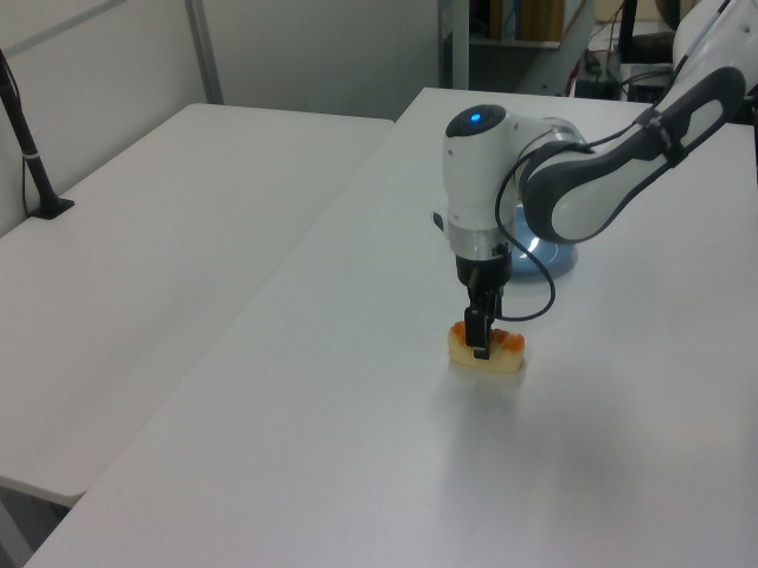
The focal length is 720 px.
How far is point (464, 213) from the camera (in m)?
0.874
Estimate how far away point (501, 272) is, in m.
0.933
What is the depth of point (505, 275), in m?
0.940
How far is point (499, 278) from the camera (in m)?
0.936
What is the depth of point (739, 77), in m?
0.742
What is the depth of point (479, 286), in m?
0.942
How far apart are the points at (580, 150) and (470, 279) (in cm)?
22.4
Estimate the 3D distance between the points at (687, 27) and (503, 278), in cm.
35.8
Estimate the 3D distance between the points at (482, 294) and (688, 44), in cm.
37.7
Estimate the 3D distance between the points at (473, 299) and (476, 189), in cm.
17.5
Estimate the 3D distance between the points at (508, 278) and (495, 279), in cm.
2.5
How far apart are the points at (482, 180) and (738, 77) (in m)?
0.282
